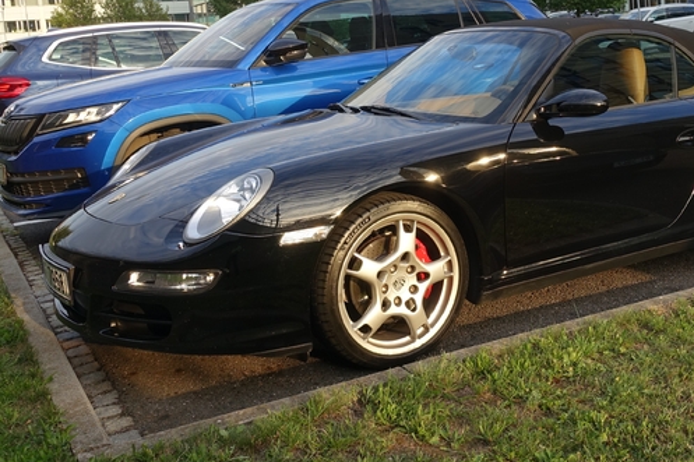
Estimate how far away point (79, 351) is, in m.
4.137
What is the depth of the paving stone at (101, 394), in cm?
367.2
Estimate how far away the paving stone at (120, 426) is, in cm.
332.2
